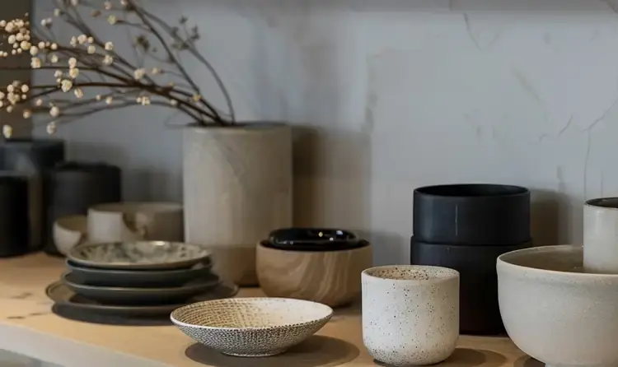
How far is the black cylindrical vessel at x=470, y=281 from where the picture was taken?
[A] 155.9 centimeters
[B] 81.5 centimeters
A
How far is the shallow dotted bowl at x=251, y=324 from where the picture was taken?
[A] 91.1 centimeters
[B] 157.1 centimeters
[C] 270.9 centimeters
B
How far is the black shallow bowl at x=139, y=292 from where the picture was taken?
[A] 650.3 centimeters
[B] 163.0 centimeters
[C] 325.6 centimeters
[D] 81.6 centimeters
B
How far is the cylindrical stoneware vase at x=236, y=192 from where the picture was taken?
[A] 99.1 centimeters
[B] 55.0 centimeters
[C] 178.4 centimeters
C
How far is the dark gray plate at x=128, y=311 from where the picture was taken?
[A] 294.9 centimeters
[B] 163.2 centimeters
B
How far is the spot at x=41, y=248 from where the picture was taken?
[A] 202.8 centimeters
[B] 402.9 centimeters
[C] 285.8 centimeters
A
